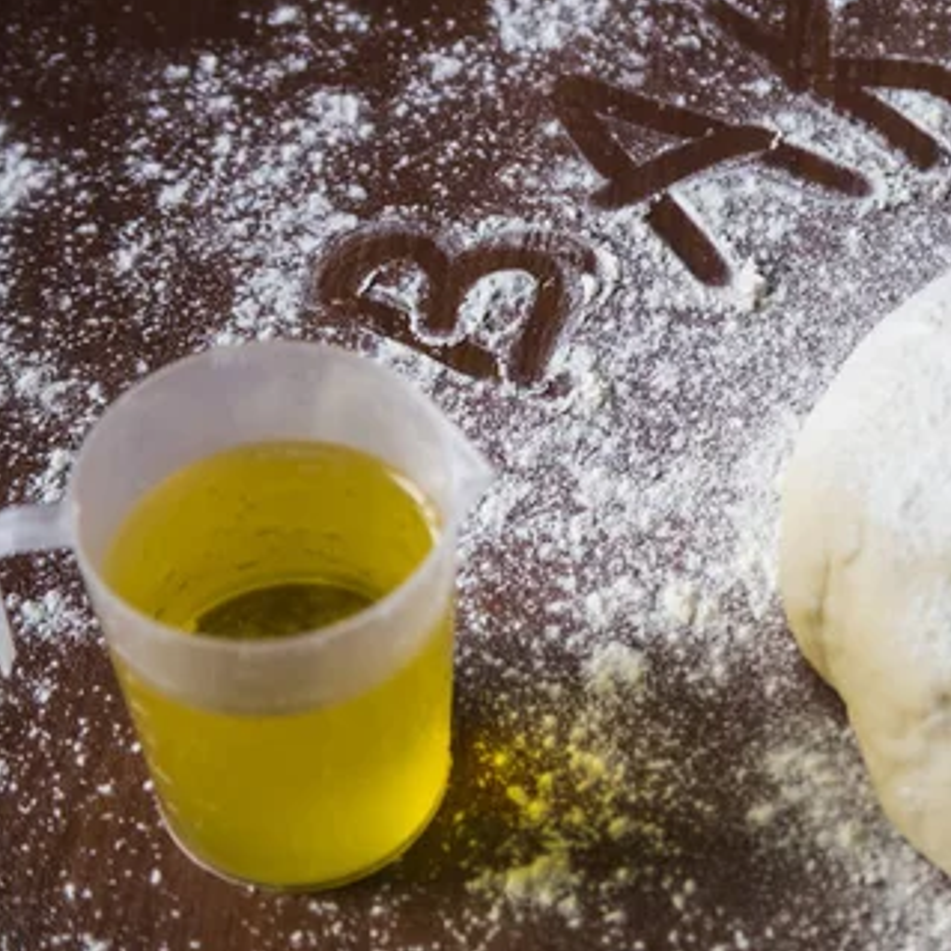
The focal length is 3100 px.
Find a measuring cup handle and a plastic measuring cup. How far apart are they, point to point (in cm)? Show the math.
Measuring cup handle: at (7, 544), depth ~ 64.8 cm
Plastic measuring cup: at (269, 702), depth ~ 63.2 cm
Difference across the image ~ 6.6 cm
Depth difference = 64.8 - 63.2 = 1.6 cm
Straight-line distance = sqrt(difference across the image**2 + depth difference**2) = sqrt(6.6**2 + 1.6**2) = 6.8 cm
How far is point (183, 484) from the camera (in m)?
0.661
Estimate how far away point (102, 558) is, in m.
0.643
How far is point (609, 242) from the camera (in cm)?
80.6
